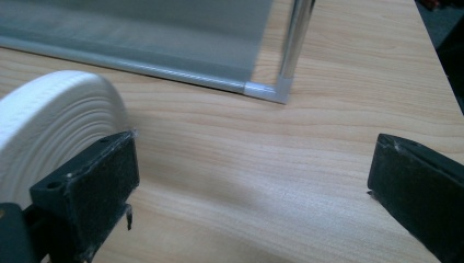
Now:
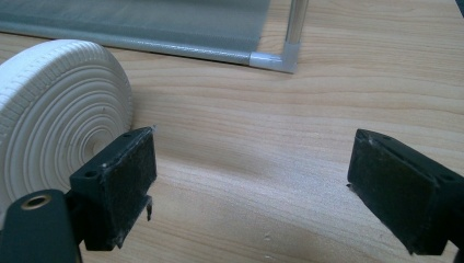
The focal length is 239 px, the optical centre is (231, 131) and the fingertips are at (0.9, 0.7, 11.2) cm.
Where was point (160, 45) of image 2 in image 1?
[156, 69]
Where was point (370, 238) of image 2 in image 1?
out of view
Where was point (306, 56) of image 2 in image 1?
[298, 87]
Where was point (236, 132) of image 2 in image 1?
[230, 161]
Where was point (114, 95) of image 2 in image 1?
[111, 124]
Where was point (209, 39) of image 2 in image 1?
[205, 66]
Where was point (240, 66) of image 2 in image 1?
[234, 94]
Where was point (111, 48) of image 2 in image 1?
[106, 69]
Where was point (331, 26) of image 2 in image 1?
[320, 59]
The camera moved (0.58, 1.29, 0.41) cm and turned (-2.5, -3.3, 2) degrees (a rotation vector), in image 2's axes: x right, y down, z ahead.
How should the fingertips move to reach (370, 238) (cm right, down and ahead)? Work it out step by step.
In image 1: out of view, so can't triangulate
Depth ≈ 12.0 cm
Right of the camera = (x - centre x) · depth / focal length = (370 - 231) · 12.0 / 239 = 7.0 cm
Down from the camera = (y - centre y) · depth / focal length = (238 - 131) · 12.0 / 239 = 5.4 cm
Offset = (right, down, depth) - fingertips = (7.0, 5.4, 12.0) - (0.9, 0.7, 11.2) = (6.1, 4.7, 0.8) cm
Would the fingertips close on that exact spot? no
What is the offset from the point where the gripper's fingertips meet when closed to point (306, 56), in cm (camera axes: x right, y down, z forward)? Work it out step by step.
In image 1: (298, 87)
Lens distortion: small
Without the rotation = (298, 87) rotated by (2.5, 3.3, -2) degrees = (312, 73)
Disparity in y = 73 - 56 = 17 px
Pixels from centre = 73 - 131 = -58 px
Depth = (focal length · move down - pixels from centre · move ahead) / disparity = (239 · 1.29 - (-58) · 0.41) / 17 = (308.31 - (-23.78)) / 17 = 332.09 / 17 = 19.5 cm
Right of the camera = (x - centre x) · depth / focal length = (306 - 231) · 19.5 / 239 = 6.1 cm
Down from the camera = (y - centre y) · depth / focal length = (56 - 131) · 19.5 / 239 = -6.1 cm
Offset = (right, down, depth) - fingertips = (6.1, -6.1, 19.5) - (0.9, 0.7, 11.2) = (5.2, -6.8, 8.3) cm
Would the fingertips close on that exact spot? no
